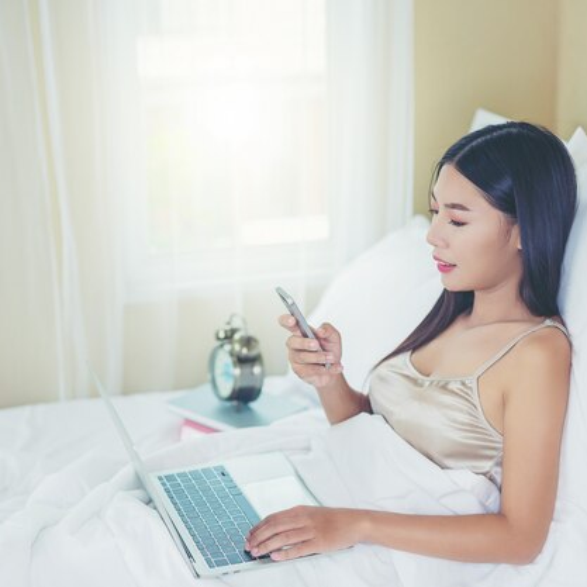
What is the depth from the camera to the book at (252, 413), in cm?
221.9
